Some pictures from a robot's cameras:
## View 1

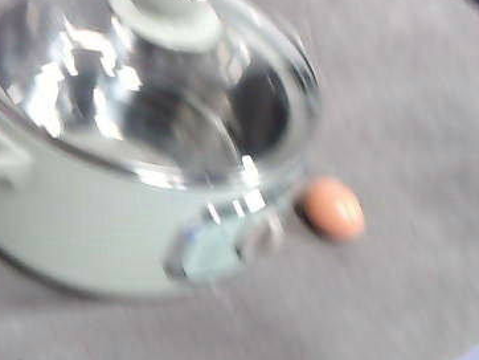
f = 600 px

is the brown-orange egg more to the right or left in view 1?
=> Right
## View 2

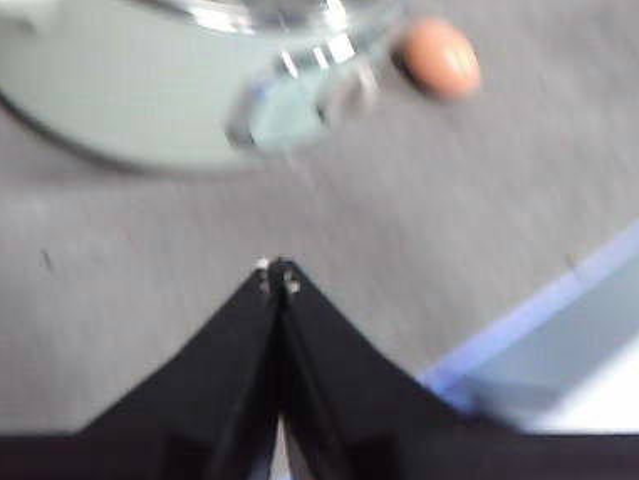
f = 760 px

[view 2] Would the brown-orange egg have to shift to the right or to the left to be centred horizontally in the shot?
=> Left
